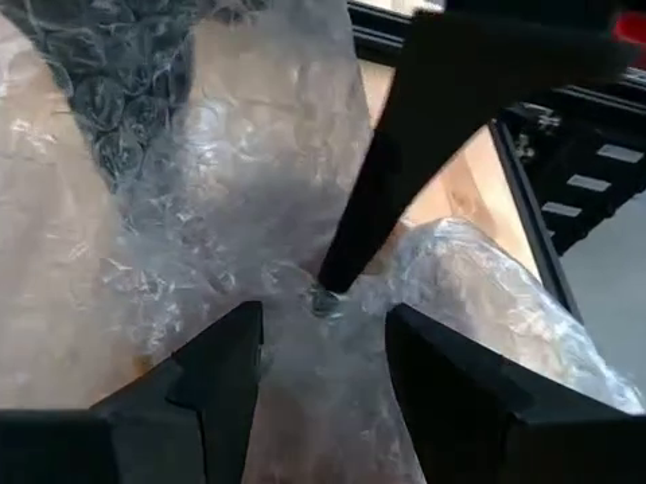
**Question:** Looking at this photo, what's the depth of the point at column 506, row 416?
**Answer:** 6.0 cm, roughly.

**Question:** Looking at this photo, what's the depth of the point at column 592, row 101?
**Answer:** 45.1 cm, roughly.

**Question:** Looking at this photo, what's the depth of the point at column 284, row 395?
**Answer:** 10.8 cm, roughly.

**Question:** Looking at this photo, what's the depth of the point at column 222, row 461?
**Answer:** 6.8 cm, roughly.

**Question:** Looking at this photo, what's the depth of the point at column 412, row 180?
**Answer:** 9.3 cm, roughly.

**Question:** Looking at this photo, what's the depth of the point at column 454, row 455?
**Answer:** 7.4 cm, roughly.

